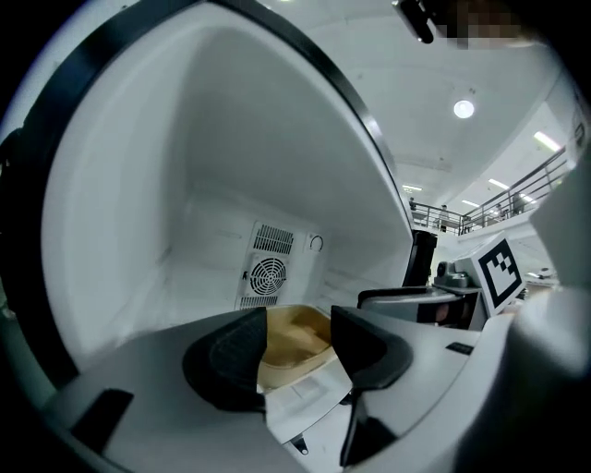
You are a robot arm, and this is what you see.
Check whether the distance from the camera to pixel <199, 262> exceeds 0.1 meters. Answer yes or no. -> yes
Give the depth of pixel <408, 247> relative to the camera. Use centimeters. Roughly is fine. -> Maybe 25 centimeters.
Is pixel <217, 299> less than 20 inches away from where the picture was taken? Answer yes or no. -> yes
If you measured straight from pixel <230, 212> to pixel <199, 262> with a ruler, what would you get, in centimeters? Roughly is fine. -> Around 10 centimeters.
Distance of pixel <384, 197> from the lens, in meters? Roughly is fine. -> 0.11 meters, roughly.
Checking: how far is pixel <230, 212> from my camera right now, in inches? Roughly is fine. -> It's roughly 9 inches from the lens.
